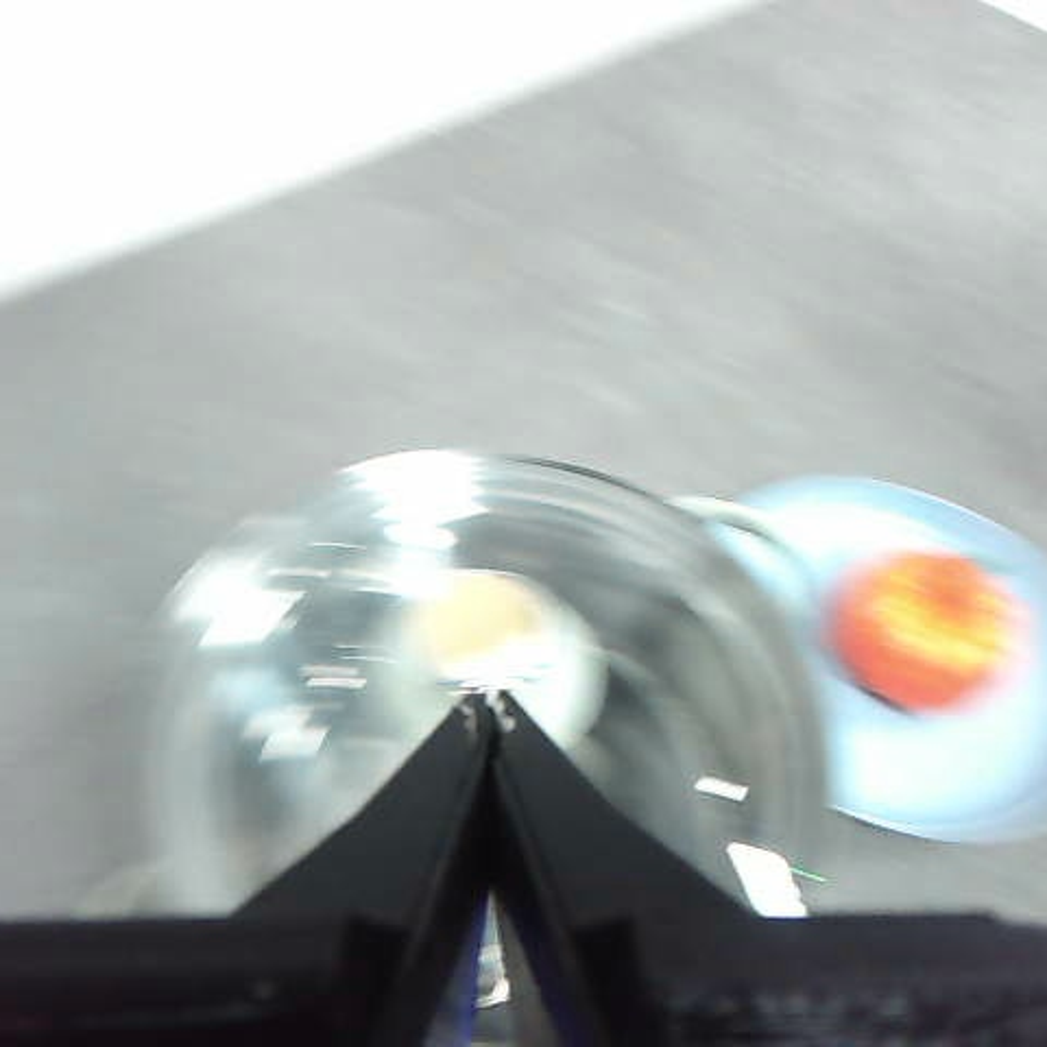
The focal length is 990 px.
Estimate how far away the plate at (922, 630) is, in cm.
52.1
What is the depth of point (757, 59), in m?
0.893
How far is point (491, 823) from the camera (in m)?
0.111
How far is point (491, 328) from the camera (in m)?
0.687
